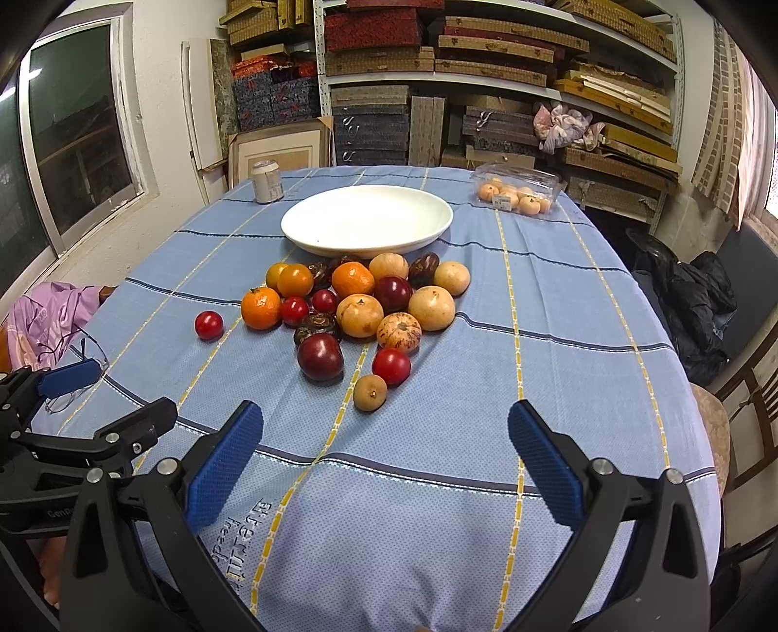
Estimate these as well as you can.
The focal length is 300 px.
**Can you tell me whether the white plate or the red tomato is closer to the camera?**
the red tomato

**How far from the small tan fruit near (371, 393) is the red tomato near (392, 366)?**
3 centimetres

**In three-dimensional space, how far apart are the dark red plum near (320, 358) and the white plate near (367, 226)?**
28 centimetres

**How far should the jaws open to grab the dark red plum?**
4 centimetres

